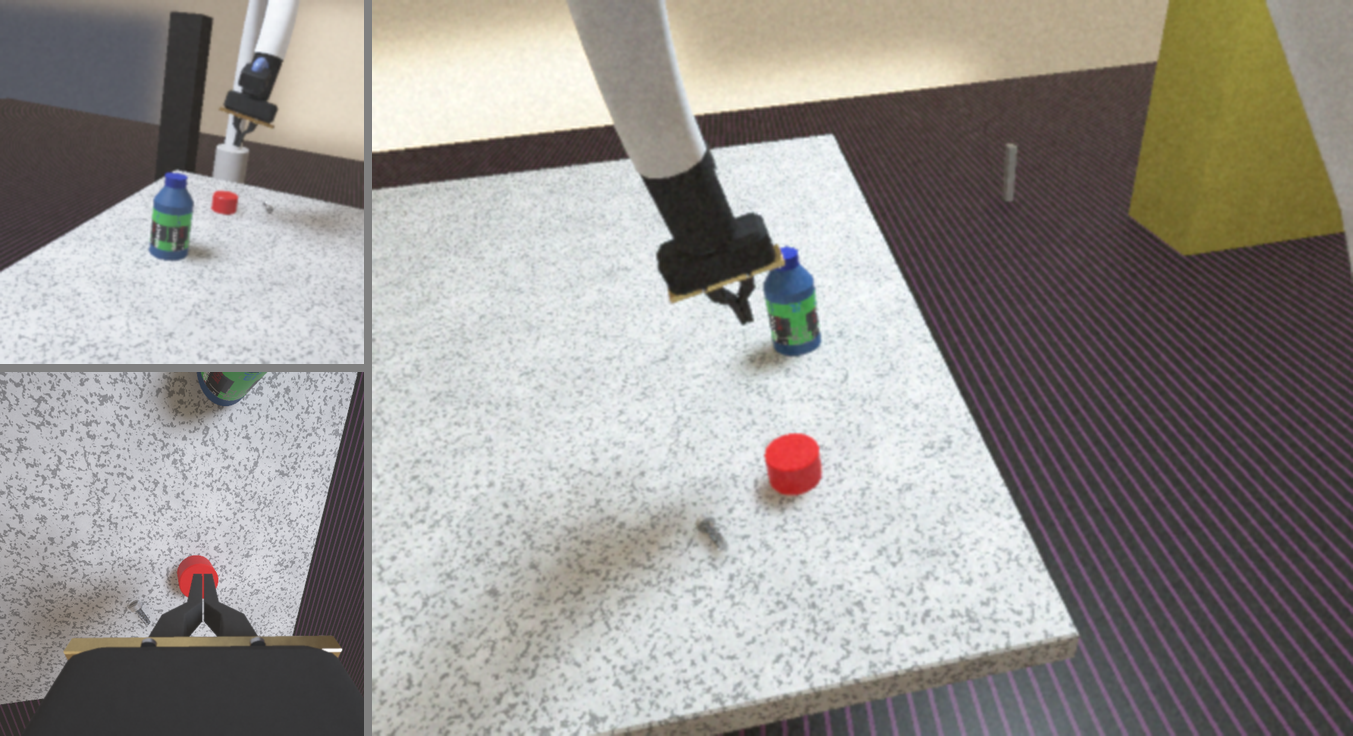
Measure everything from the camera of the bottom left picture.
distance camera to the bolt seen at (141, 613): 248 millimeters
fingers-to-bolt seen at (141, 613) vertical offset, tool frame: 116 millimeters down
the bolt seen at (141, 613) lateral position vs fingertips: 77 millimeters left
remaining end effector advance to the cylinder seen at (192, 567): 94 millimeters
